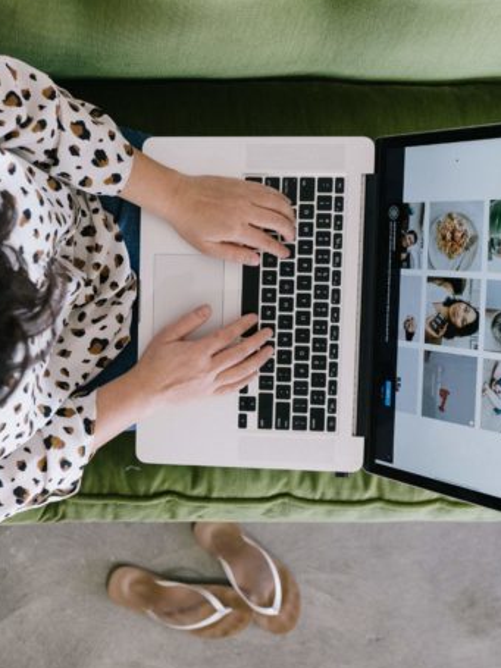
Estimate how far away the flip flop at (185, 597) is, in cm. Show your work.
Endpoints: (106, 587), (251, 618)
True span ≈ 27.4 cm
Span in the image = √((251 - 106)² + (618 - 587)²) = 148 px
Focal length ≈ 710 px
Distance = focal length × true span / span in the image = 710 × 27.4 / 148 = 131.4 cm
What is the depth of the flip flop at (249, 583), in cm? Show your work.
Endpoints: (212, 522), (289, 631)
True span ≈ 24.9 cm
Span in the image = √((289 - 212)² + (631 - 522)²) = 133 px
Distance = focal length × true span / span in the image = 710 × 24.9 / 133 = 132.9 cm
